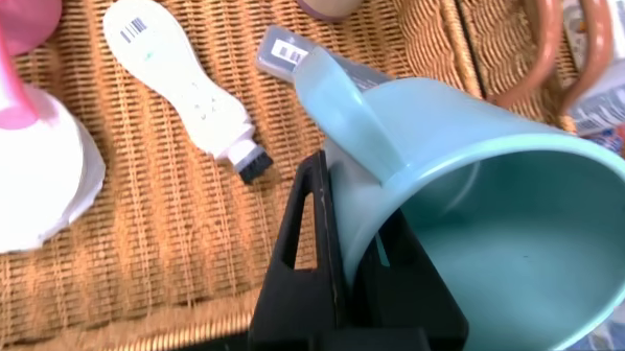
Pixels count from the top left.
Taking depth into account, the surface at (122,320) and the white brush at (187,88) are 164 millimetres apart.
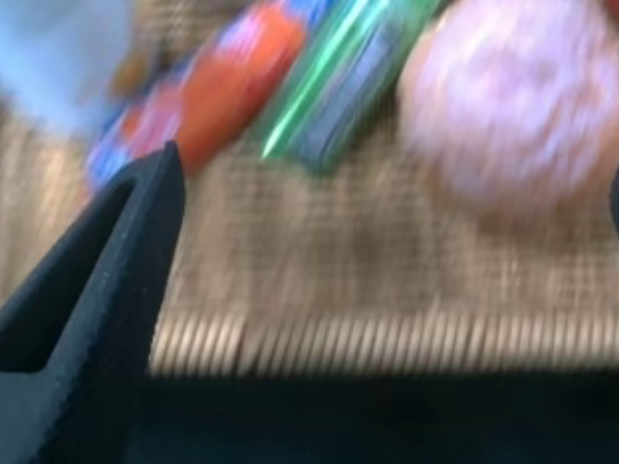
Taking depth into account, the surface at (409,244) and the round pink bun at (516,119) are 67 millimetres apart.
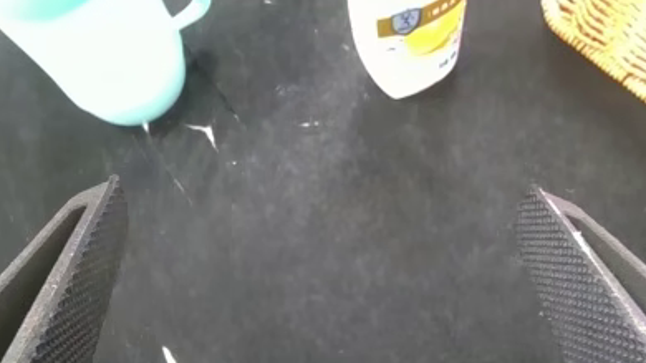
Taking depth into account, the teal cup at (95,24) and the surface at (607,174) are 255 millimetres apart.
